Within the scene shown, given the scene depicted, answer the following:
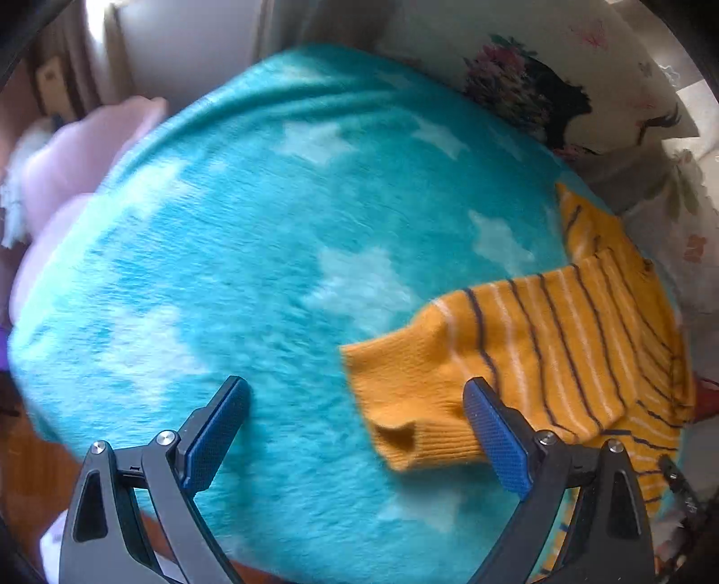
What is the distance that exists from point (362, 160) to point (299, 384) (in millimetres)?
141

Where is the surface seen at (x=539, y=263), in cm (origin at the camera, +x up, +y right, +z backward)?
(2.9, 14.2, -18.0)

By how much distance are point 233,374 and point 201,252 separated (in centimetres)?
6.2

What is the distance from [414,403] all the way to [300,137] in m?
0.172

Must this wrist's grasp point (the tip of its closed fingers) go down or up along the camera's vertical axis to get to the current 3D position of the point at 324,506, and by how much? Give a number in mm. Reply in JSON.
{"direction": "down", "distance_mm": 53}

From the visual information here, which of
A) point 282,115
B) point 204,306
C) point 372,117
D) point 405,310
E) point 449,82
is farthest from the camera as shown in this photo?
point 449,82

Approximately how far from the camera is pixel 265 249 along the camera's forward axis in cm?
12.9

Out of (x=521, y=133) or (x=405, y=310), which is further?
(x=521, y=133)

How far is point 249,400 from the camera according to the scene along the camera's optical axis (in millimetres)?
104

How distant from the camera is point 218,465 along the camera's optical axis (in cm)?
7.3

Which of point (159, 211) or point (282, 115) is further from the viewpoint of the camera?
point (282, 115)

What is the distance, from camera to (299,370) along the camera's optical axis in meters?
0.114

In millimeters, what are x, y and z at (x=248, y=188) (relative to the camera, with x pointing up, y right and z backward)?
(63, -61, -138)

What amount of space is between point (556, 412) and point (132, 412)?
22.4cm

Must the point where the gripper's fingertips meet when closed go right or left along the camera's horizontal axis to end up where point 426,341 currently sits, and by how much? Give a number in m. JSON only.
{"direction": "right", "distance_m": 0.031}

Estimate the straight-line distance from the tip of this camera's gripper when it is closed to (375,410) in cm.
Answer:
2.5

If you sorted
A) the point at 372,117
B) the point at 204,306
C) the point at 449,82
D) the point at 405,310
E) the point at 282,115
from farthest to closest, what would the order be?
1. the point at 449,82
2. the point at 372,117
3. the point at 282,115
4. the point at 405,310
5. the point at 204,306

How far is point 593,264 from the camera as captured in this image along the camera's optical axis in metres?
0.177

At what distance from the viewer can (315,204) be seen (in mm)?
145

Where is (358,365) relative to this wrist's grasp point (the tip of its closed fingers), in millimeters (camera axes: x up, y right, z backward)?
(7, 1, 13)

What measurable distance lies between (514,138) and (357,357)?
0.318 meters

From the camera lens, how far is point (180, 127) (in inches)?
5.24

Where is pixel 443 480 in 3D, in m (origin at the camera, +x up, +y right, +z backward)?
(-0.088, 0.042, -0.110)

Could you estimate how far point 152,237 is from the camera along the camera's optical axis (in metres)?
0.114

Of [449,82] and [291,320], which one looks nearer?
[291,320]

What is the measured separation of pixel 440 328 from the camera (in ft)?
0.399

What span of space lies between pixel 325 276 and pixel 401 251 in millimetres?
46
